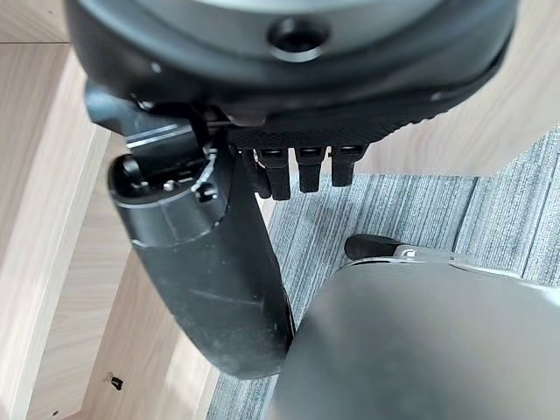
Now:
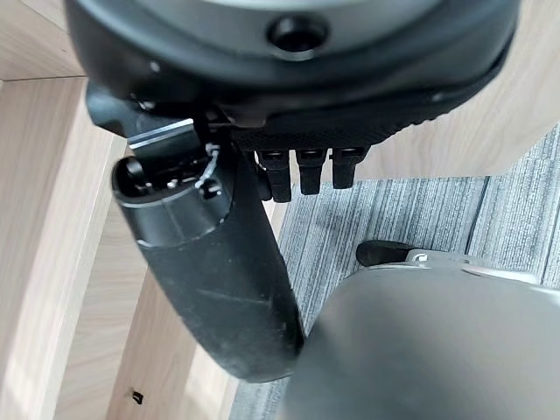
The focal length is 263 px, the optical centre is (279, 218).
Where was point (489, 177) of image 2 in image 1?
[478, 177]
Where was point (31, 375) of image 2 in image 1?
[6, 359]
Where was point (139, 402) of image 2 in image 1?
[118, 388]
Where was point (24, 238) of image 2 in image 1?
out of view
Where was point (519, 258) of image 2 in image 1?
[500, 258]
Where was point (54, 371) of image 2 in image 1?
[31, 356]
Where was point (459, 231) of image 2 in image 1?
[446, 229]
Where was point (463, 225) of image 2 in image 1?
[450, 223]
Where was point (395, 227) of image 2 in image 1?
[384, 222]
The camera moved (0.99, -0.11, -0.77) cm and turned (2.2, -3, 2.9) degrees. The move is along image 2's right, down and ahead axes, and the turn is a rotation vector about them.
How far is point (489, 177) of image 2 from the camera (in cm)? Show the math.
Match in image 1: (478, 177)
Lens distortion: small
With the camera's turn undone = (478, 177) rotated by (-2.2, 3, -2.9) degrees = (497, 175)
Parallax in x = 497 - 489 = 8 px, too small to triangulate
Depth ~ 50.9 cm
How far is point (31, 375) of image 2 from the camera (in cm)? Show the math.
Match in image 1: (6, 359)
Lens distortion: too large to triangulate
Depth ~ 29.4 cm
